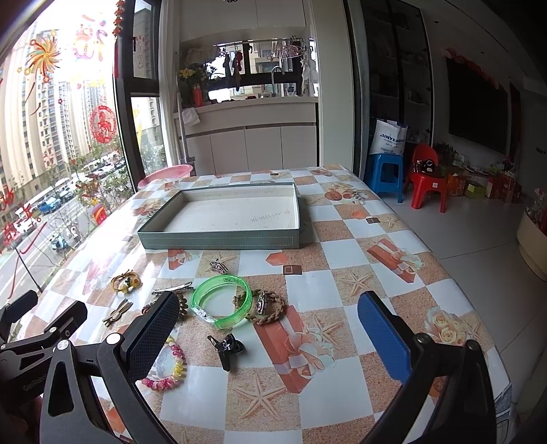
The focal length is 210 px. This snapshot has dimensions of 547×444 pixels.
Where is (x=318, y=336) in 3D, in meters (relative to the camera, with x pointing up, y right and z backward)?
(-0.117, 0.047, -0.193)

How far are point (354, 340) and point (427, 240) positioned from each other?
146.2 centimetres

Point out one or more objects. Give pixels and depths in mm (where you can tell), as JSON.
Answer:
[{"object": "green bangle", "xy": [218, 282]}, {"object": "red chair", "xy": [426, 177], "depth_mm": 1453}, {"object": "empty grey tray", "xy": [222, 241], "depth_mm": 325}, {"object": "pastel bead bracelet", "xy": [170, 370]}, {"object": "braided bracelet", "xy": [266, 306]}, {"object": "blue stool", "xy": [385, 174], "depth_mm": 1689}]

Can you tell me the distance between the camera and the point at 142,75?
111.1cm

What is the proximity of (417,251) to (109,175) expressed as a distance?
57.41 inches

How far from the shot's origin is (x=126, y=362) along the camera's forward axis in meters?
0.050

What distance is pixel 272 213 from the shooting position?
42.5 centimetres

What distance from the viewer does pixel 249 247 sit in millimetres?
329

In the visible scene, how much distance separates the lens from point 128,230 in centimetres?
40.2

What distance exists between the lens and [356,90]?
129.4 cm

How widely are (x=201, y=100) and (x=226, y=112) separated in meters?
0.285

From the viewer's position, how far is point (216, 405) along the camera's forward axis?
12.8cm

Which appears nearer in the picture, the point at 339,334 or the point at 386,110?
the point at 339,334

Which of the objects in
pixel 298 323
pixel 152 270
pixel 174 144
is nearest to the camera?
pixel 298 323

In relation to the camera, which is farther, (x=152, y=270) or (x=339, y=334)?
(x=152, y=270)

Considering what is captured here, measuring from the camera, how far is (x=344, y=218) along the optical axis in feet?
1.315

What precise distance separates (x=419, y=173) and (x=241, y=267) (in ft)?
6.265

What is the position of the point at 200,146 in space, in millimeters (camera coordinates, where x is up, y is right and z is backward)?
(635, -603, -1617)
